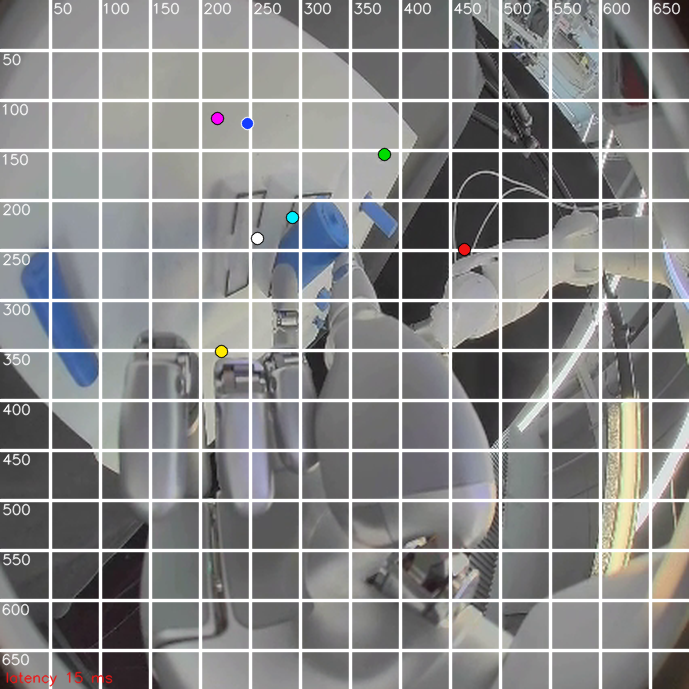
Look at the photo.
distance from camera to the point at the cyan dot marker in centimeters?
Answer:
12.0 cm
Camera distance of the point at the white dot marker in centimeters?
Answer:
11.2 cm
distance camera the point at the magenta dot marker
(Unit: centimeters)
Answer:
5.9 cm
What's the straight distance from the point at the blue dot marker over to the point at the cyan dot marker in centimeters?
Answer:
5.3 cm
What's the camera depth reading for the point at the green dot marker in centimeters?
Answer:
19.9 cm
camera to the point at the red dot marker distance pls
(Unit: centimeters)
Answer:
64.4 cm
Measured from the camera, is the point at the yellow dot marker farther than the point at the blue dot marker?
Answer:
Yes
